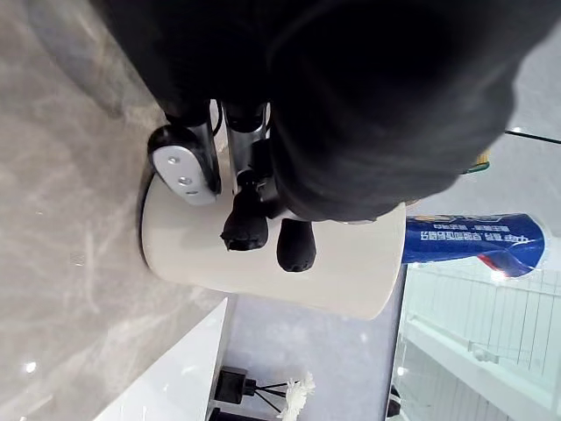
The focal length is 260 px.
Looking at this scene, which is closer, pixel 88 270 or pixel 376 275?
pixel 88 270

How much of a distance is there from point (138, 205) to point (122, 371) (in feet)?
0.27

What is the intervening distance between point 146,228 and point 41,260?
49mm

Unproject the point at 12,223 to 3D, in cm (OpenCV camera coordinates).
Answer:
(-6.6, 0.0, 6.3)

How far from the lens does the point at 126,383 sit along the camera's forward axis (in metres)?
0.14

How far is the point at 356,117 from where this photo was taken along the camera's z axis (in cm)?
4.6

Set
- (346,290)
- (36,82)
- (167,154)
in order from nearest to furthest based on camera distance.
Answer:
(36,82)
(167,154)
(346,290)

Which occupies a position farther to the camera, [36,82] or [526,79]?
[526,79]

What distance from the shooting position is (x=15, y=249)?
6.5 centimetres

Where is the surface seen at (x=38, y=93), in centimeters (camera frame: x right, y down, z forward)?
(-6.0, -3.0, 6.2)

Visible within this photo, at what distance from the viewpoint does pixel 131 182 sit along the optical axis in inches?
4.17

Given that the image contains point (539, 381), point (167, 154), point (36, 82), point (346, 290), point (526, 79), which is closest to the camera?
point (36, 82)

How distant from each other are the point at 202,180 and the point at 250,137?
2.6cm

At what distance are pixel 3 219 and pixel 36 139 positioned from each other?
0.02 meters

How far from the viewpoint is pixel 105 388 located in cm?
11.8

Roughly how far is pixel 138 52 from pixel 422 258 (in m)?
0.13

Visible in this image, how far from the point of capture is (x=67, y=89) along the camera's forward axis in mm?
69

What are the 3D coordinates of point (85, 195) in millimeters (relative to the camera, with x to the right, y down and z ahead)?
(-64, -8, 84)

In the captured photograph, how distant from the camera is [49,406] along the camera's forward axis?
0.285ft

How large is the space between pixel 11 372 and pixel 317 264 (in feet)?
0.35

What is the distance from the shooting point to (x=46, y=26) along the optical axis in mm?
60

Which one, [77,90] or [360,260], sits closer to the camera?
[77,90]

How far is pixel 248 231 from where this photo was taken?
0.322 feet
